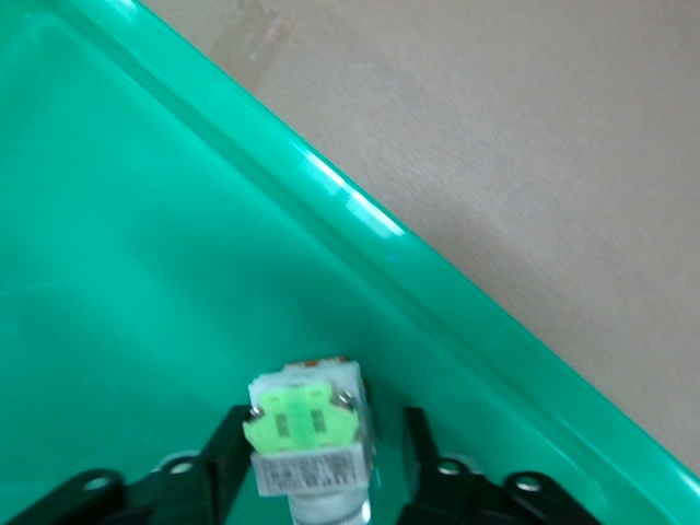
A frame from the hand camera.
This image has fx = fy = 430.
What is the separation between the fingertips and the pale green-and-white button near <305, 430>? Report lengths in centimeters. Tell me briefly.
I estimate 4 centimeters.

